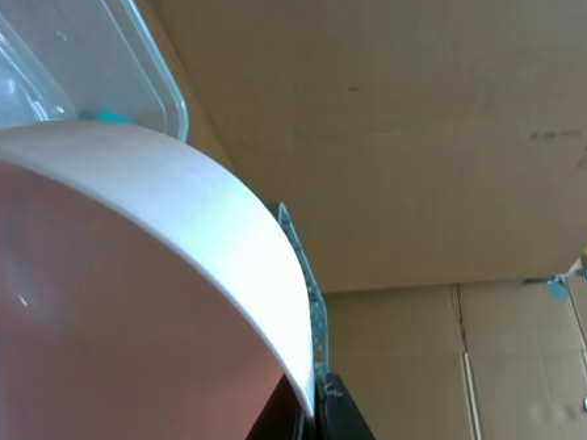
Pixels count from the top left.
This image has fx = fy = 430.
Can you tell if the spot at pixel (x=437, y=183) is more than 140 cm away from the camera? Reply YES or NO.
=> NO
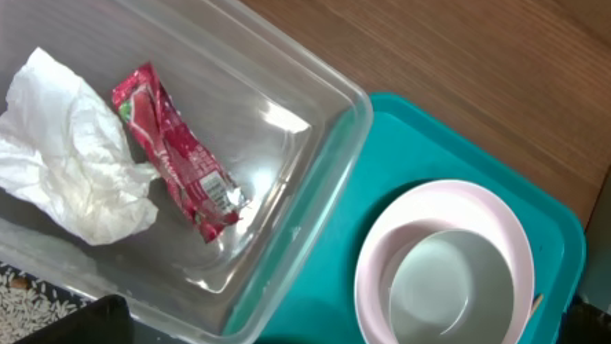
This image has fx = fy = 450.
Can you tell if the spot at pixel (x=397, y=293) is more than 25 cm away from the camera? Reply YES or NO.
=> YES
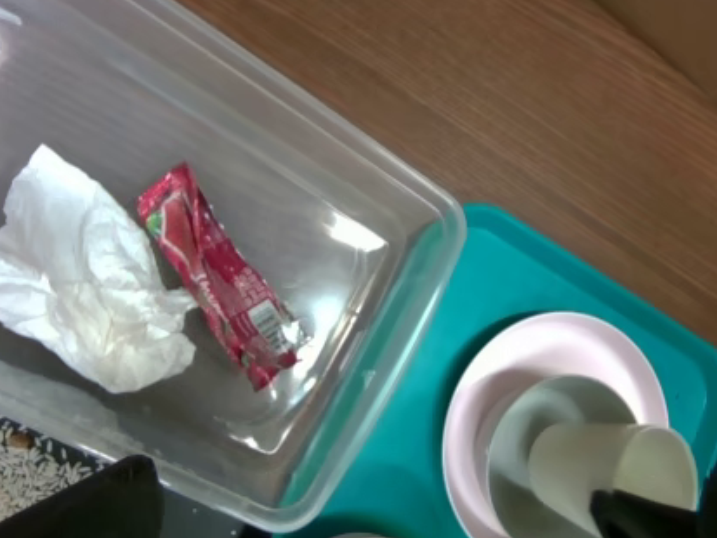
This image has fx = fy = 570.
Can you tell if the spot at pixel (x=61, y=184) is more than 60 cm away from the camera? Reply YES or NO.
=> NO
